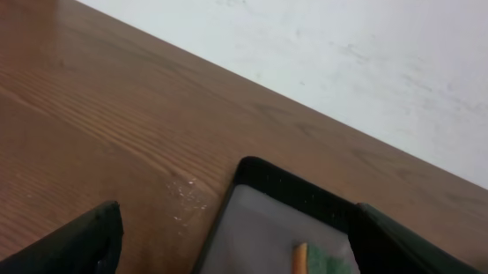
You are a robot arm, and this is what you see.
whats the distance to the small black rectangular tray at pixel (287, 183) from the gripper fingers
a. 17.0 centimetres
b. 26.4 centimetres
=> b. 26.4 centimetres
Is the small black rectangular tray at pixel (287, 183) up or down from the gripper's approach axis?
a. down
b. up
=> a. down
